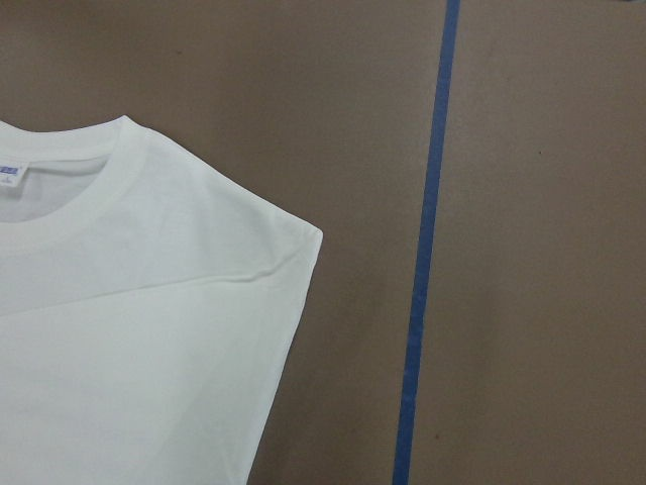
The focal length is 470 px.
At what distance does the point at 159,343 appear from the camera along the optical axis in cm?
32.9

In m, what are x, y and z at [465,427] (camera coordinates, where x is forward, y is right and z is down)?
(0.306, 0.093, 0.122)

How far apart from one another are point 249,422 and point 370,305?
0.112m

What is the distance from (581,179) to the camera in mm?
339

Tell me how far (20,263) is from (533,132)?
398 millimetres

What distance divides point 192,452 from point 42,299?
15.8cm

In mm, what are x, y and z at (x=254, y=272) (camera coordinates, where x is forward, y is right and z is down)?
(338, -50, 23)

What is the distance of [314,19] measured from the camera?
385 millimetres

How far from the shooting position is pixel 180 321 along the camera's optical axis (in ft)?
1.091

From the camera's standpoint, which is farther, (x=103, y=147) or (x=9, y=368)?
(x=103, y=147)

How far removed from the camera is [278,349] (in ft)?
1.059

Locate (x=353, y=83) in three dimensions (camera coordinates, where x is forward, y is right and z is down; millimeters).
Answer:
(369, 23, -125)

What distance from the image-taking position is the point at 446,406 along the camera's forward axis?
1.015ft

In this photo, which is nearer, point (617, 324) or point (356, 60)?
point (617, 324)

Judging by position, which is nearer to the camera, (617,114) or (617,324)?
(617,324)

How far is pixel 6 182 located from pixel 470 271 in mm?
362

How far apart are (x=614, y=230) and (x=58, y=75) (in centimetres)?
45.0

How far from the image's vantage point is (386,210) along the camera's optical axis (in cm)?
34.3

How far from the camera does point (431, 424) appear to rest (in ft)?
1.009

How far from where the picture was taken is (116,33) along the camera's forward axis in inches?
15.51

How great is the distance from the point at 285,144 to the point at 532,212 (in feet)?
0.622
